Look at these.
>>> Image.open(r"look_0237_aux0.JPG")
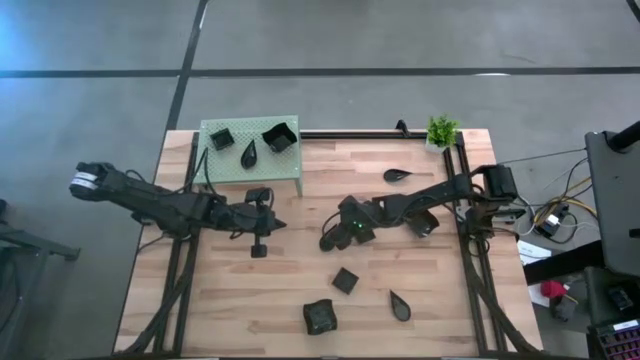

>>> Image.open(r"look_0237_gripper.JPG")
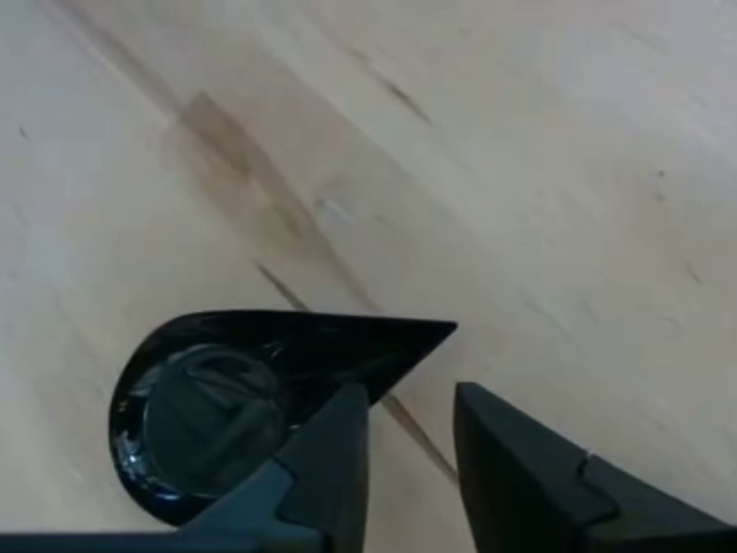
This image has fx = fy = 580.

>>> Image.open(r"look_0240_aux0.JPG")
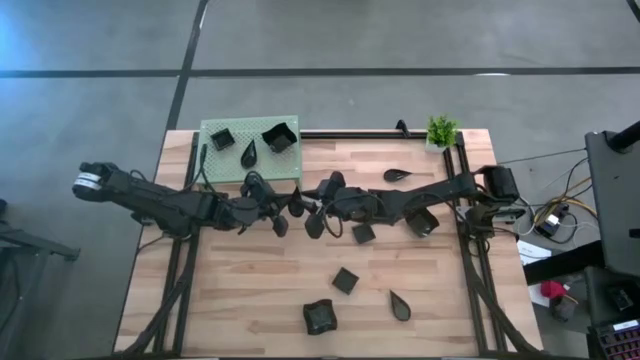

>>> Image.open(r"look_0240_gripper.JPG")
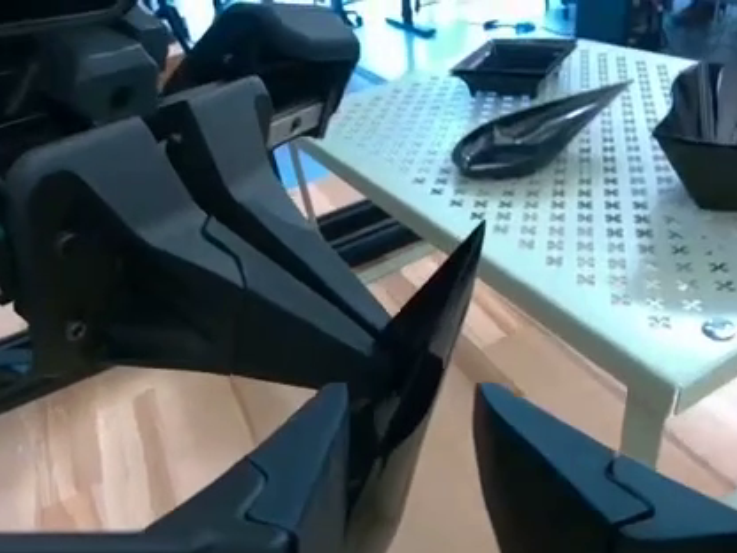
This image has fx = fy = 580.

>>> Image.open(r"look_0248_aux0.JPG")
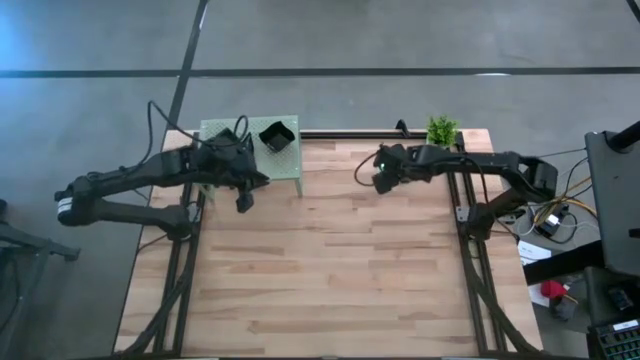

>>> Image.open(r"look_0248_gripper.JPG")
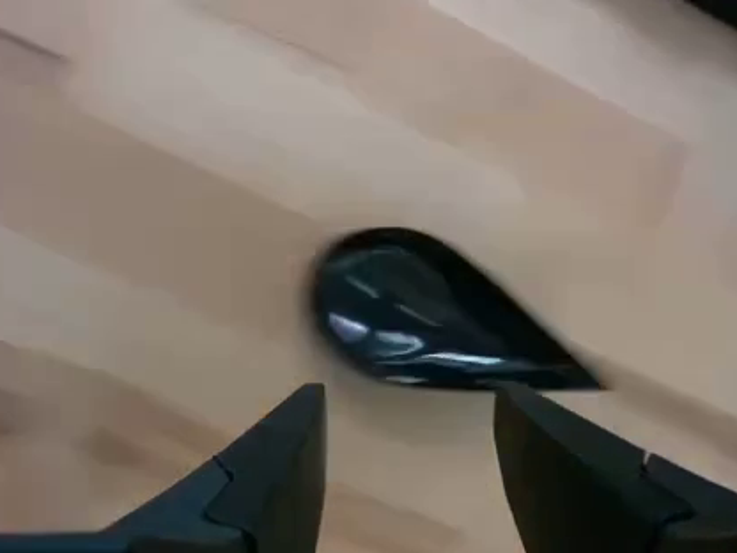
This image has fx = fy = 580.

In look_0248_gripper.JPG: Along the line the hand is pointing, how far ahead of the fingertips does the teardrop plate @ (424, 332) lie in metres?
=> Roughly 0.069 metres.
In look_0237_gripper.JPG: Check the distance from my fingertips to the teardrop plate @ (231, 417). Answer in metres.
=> Roughly 0.047 metres.
